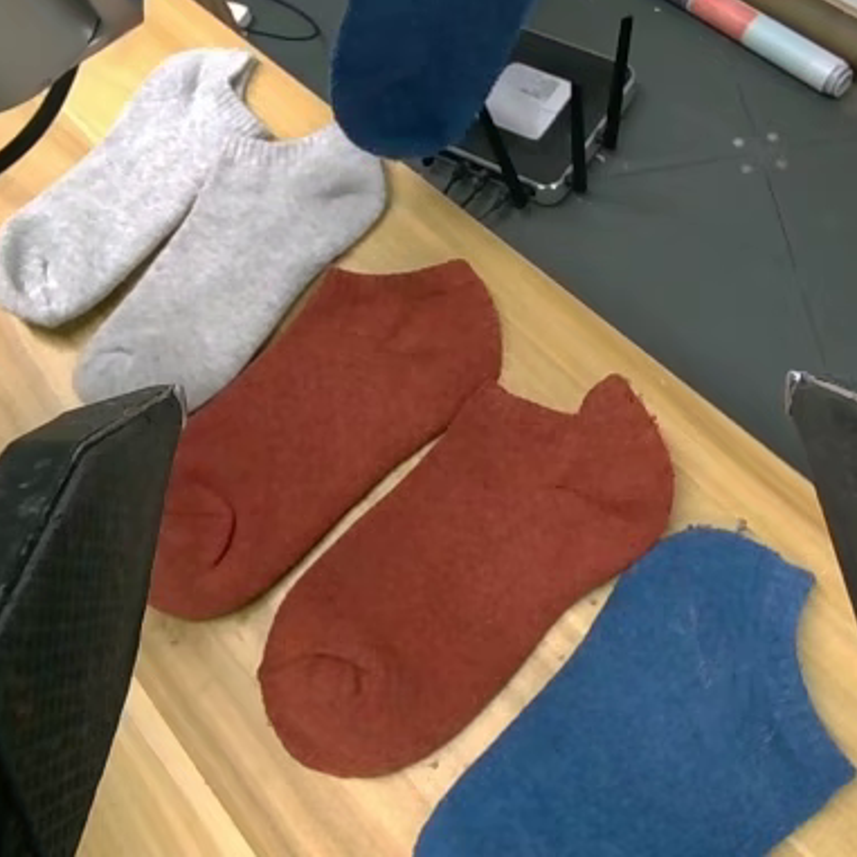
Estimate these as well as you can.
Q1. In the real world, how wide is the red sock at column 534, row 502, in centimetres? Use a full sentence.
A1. The width of the red sock at column 534, row 502 is 8.3 centimetres.

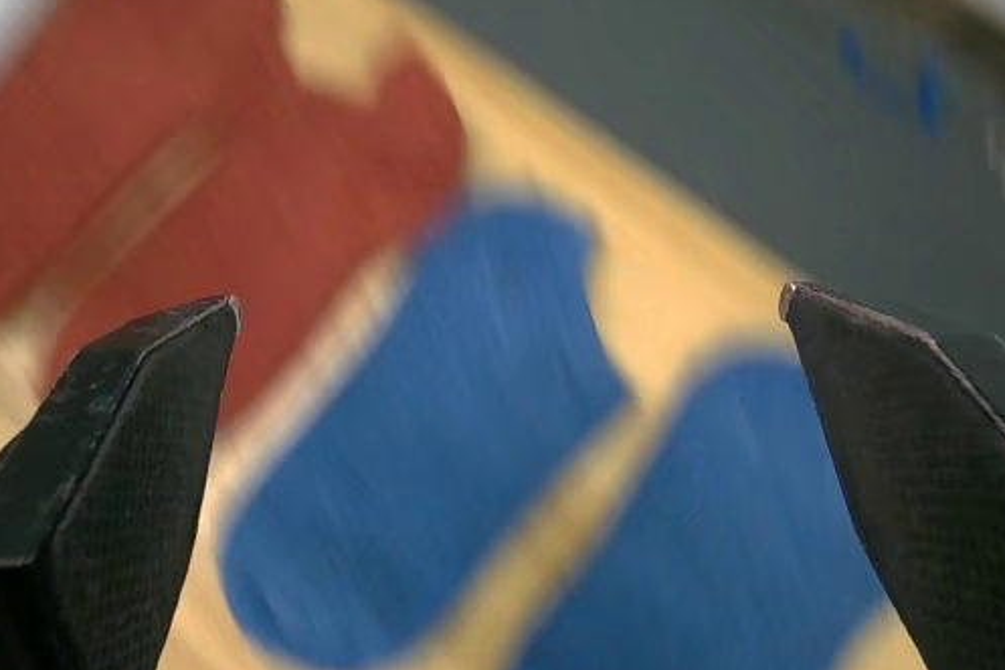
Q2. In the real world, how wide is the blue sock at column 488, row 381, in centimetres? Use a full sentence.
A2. The width of the blue sock at column 488, row 381 is 7.6 centimetres.

